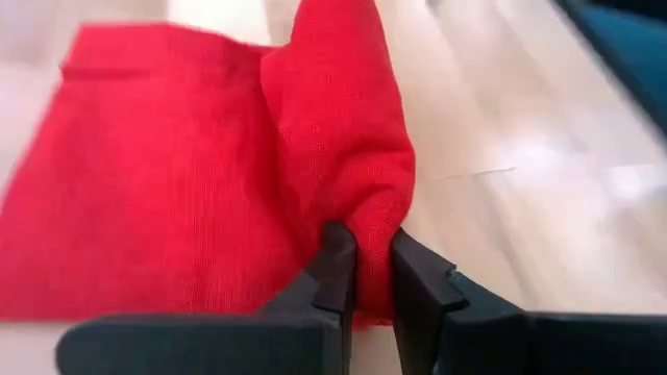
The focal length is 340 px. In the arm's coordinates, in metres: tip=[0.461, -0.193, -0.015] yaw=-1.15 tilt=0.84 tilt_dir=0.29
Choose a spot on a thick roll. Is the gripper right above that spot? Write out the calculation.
Thick roll: at (349, 147)
Where the gripper would land: (367, 251)
Gap right in the picture: about -0.009 m
Gap up in the picture: about 0.023 m
Picture right, in the arm's axes = (cos(yaw), sin(yaw)) = (cos(-1.15), sin(-1.15)) = (0.408, -0.913)
Picture up, in the arm's axes = (-sin(yaw), cos(yaw)) = (0.913, 0.408)
Move = gap right * picture right + gap up * picture up = -0.009 * (0.408, -0.913) + 0.023 * (0.913, 0.408) = (0.017, 0.018) m
New position = tip + move = (0.461, -0.193) + (0.017, 0.018) = (0.478, -0.175) m
Distance to move = sqrt(0.017^2 + 0.018^2) = 0.025 m
Lined up (within 0.02 m)? 0.025 >= 0.02, so no
